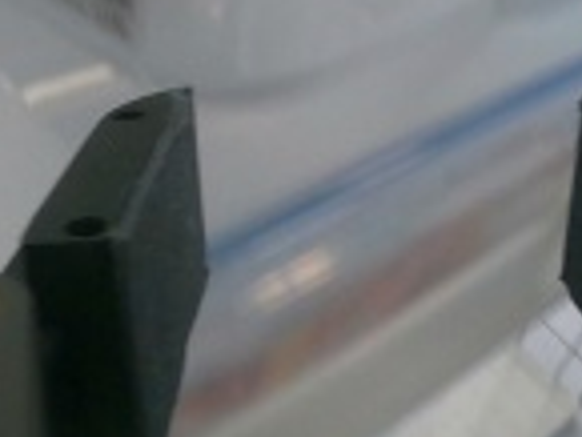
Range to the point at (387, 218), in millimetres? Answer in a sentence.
Relative to the camera, the point at (387, 218) sits at a depth of 155 mm.

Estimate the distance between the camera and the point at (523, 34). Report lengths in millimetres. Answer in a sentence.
The point at (523, 34) has a depth from the camera of 194 mm.

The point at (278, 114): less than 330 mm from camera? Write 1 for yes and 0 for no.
1

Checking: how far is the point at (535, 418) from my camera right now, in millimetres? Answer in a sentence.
From the viewpoint of this photo, the point at (535, 418) is 429 mm away.

